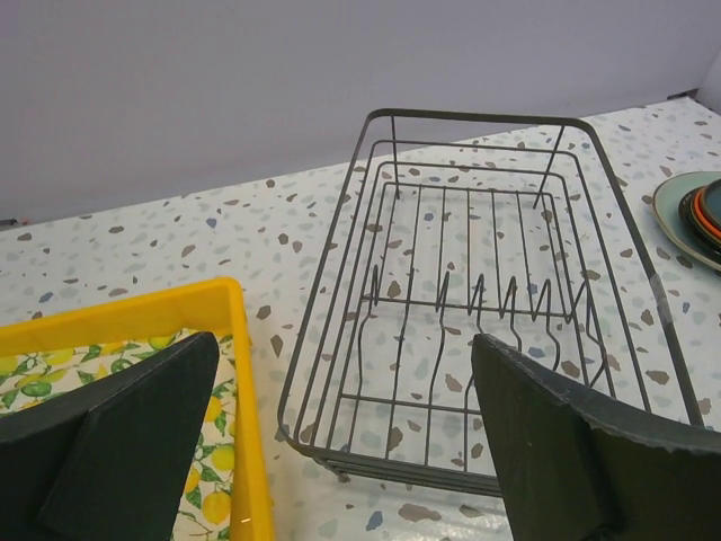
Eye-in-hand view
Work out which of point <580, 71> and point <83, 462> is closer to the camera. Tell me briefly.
Between point <580, 71> and point <83, 462>, the lens is nearest to point <83, 462>.
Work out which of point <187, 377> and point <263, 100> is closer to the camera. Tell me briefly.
Between point <187, 377> and point <263, 100>, the lens is nearest to point <187, 377>.
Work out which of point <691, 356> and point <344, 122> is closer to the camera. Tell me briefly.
Between point <691, 356> and point <344, 122>, the lens is nearest to point <691, 356>.
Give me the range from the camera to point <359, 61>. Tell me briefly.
Point <359, 61> is at a depth of 57.1 cm.
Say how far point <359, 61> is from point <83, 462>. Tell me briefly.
The distance separating point <359, 61> and point <83, 462> is roughly 58.4 cm.
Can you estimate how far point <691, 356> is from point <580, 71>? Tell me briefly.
The Euclidean distance from point <580, 71> to point <691, 356> measures 47.9 cm.
